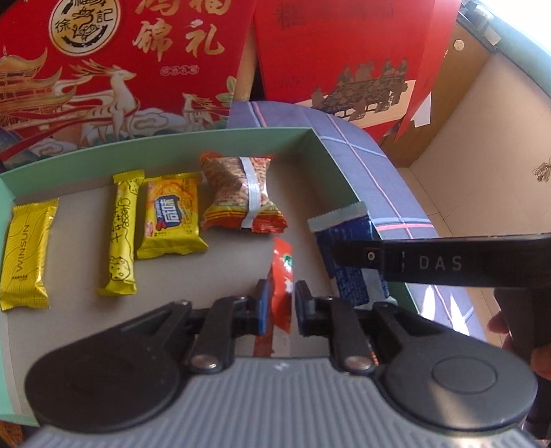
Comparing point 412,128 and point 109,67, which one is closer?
point 109,67

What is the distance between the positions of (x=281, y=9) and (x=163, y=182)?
0.926 feet

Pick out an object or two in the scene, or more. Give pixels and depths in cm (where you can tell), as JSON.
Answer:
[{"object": "yellow bar", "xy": [24, 253]}, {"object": "yellow packet", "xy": [172, 218], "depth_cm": 22.5}, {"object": "orange packet", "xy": [242, 197], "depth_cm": 22.6}, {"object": "yellow cheese stick", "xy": [123, 236], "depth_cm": 19.9}, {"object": "open green box", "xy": [172, 141], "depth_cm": 24.1}, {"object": "red packet", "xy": [281, 274]}]

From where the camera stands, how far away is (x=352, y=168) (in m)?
0.376

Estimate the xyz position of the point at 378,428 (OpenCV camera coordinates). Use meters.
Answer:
(0.020, 0.040, 0.037)

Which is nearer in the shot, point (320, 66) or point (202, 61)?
point (202, 61)

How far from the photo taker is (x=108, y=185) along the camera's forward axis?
0.245 m

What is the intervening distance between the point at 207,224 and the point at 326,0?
1.155ft

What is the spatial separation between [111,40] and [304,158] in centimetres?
26.2

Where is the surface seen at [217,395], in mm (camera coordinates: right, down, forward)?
(-13, 38, 48)

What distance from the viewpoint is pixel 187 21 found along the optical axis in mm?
172

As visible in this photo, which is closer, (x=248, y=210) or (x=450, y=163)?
(x=248, y=210)

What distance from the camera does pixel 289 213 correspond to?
28.7 cm

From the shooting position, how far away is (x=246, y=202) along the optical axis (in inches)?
8.95

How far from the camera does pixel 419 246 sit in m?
0.106

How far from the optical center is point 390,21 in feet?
1.051

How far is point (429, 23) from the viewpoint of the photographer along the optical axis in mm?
330

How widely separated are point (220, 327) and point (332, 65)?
0.453 metres
